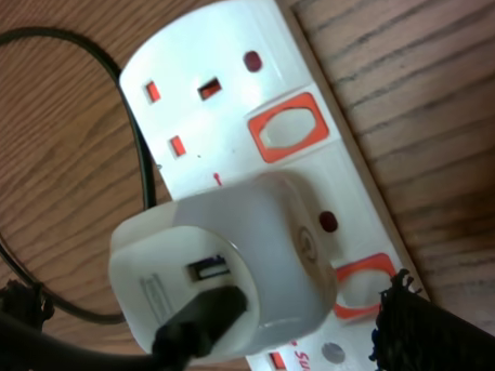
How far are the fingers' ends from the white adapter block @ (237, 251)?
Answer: The white adapter block @ (237, 251) is located 2.0 centimetres from the end effector's fingertips.
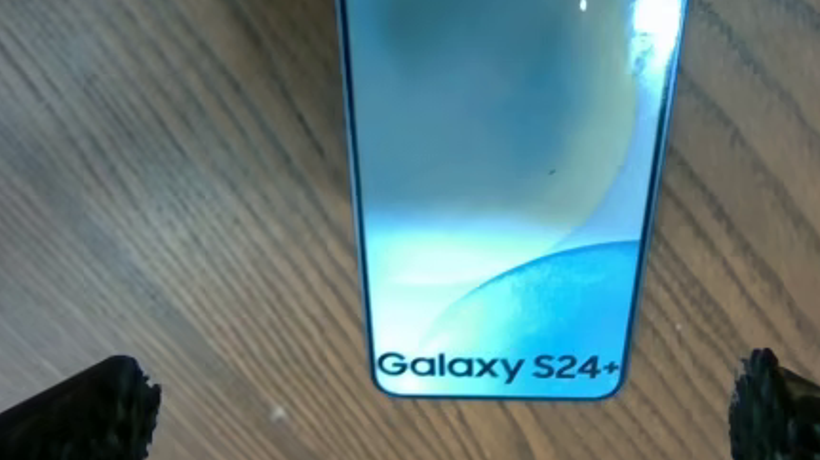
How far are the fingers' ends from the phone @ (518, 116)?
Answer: The phone @ (518, 116) is located 7.0 centimetres from the end effector's fingertips.
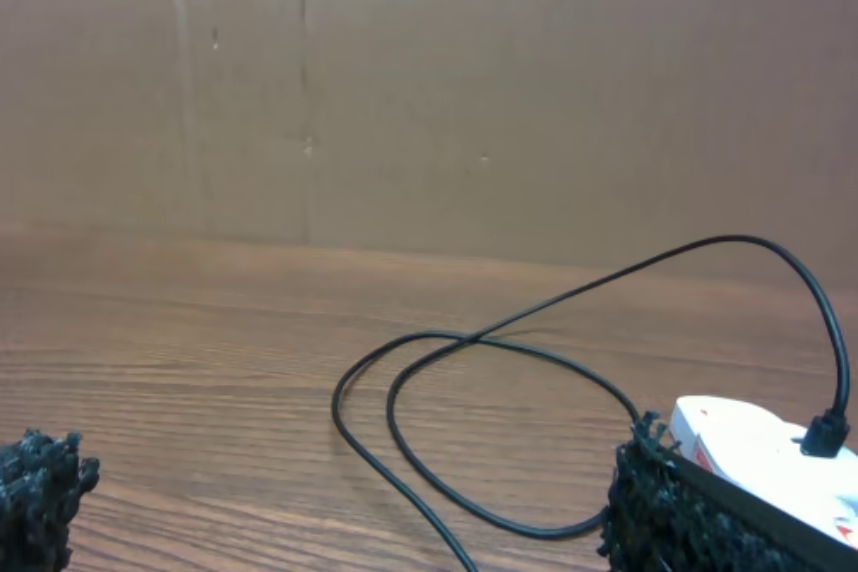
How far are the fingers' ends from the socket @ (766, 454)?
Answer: The socket @ (766, 454) is located 28.1 centimetres from the end effector's fingertips.
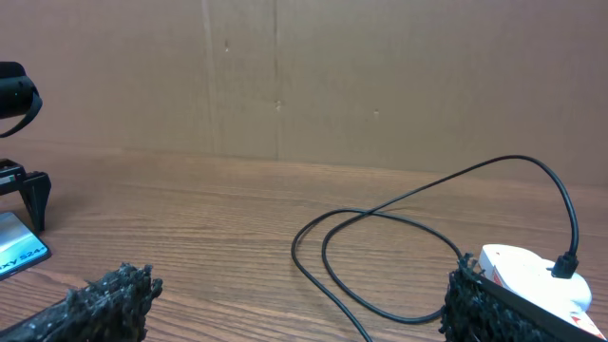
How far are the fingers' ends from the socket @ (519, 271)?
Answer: The socket @ (519, 271) is located 28.2 centimetres from the end effector's fingertips.
